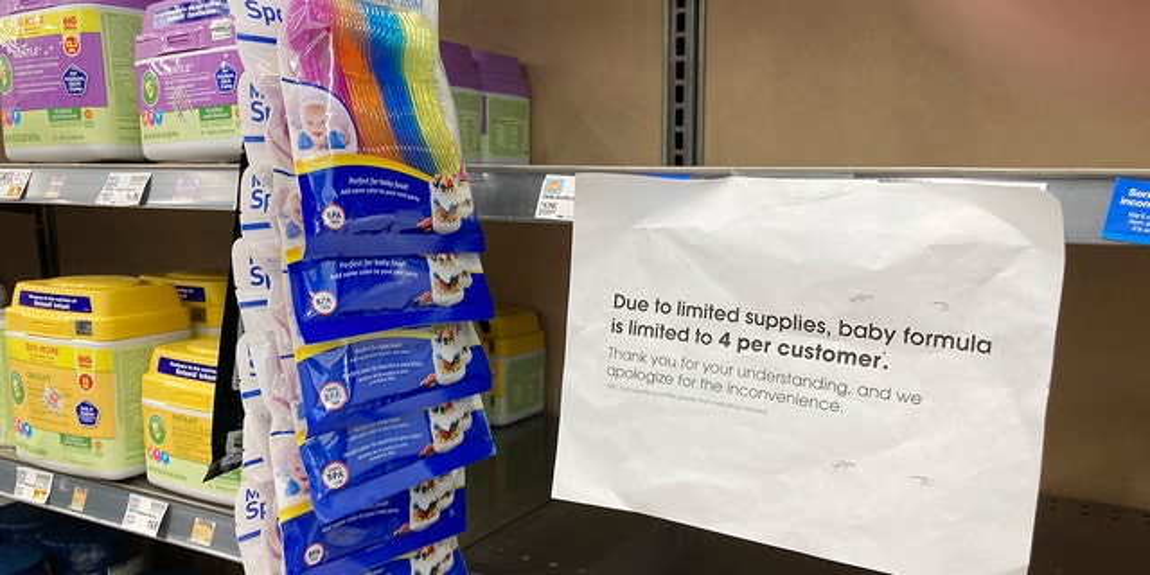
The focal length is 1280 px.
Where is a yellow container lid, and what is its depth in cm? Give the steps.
Pixel: (96, 308)
Edges: (9, 306), (187, 311)
Size in pixels = √((187 - 9)² + (311 - 306)²) = 178 px
Real size ≈ 15.3 cm
Distance from the camera = focal length × real size / size in pixels = 1280 × 15.3 / 178 = 110.0 cm
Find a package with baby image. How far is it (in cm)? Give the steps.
Pixel: (389, 374)
Edges: (300, 392), (486, 354)
Size in pixels = √((486 - 300)² + (392 - 354)²) = 190 px
Real size ≈ 12.5 cm
Distance from the camera = focal length × real size / size in pixels = 1280 × 12.5 / 190 = 84.2 cm
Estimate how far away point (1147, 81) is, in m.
0.992
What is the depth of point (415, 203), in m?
0.842
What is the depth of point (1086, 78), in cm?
101.4
